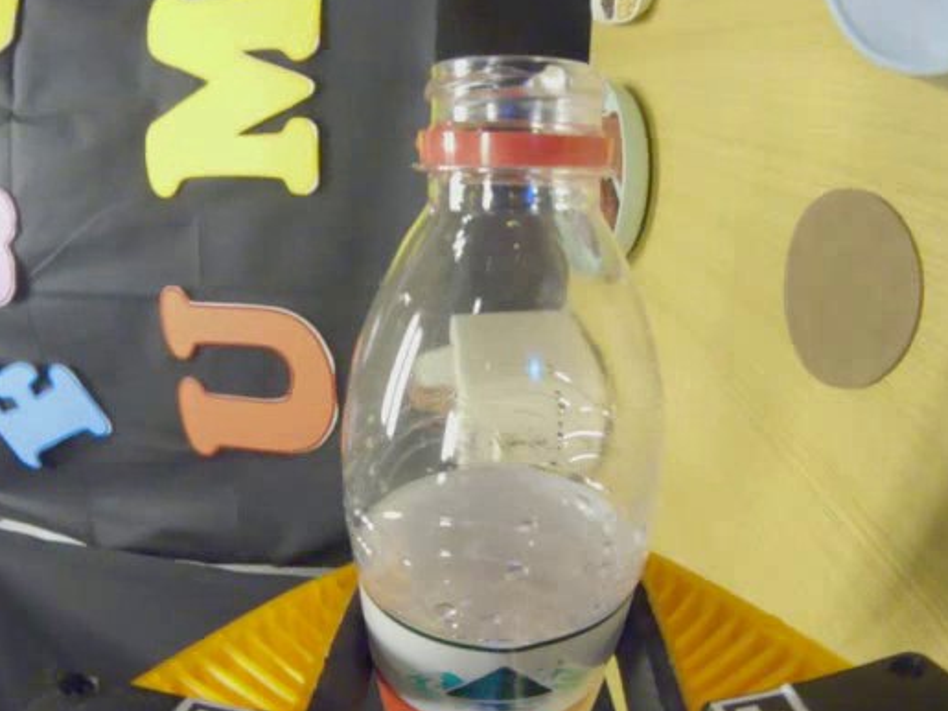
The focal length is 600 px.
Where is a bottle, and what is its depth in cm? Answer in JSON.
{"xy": [507, 398], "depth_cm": 8.8}
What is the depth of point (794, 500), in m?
0.30
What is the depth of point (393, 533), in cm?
9.5
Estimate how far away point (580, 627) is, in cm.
9.5
